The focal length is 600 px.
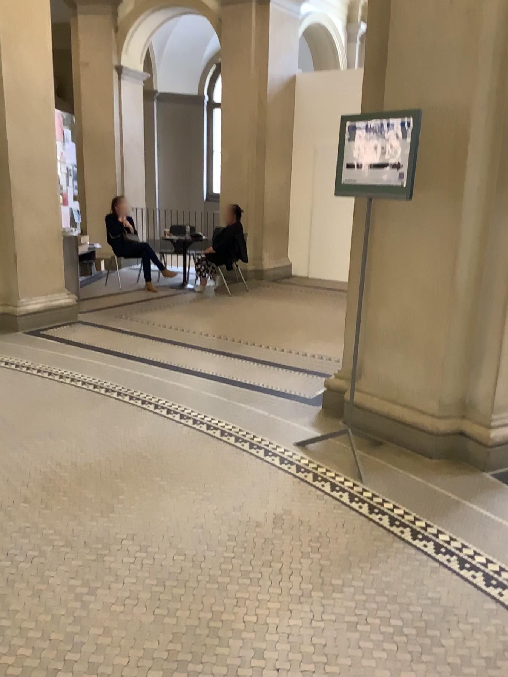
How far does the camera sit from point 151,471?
3139mm

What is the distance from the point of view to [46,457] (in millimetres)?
3238

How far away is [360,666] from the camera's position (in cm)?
190

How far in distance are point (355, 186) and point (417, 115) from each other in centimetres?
49

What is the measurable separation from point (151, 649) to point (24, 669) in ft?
1.28

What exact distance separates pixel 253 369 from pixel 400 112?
7.62ft

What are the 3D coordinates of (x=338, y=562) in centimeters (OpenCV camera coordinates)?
(34, 90, 243)

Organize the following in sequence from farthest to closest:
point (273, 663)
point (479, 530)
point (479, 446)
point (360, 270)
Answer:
point (360, 270)
point (479, 446)
point (479, 530)
point (273, 663)

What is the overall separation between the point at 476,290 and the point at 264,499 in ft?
5.26

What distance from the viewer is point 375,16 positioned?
11.0 ft

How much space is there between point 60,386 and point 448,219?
285 centimetres

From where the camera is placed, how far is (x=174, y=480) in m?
3.06

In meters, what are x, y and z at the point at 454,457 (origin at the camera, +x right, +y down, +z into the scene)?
(1.11, 0.66, 3.35)

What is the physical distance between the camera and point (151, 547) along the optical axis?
97.4 inches

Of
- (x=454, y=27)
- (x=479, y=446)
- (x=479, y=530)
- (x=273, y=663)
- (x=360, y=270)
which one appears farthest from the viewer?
(x=360, y=270)

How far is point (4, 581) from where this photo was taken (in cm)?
223

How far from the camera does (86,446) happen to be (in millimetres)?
3400

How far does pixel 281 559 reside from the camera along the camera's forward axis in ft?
7.98

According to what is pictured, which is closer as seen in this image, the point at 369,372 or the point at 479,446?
the point at 479,446

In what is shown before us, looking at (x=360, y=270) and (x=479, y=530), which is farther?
(x=360, y=270)

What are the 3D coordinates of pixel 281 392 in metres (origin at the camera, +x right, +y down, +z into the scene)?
(0.20, 0.39, 4.36)

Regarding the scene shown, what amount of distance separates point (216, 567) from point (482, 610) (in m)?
0.99

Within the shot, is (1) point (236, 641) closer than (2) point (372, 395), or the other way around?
(1) point (236, 641)
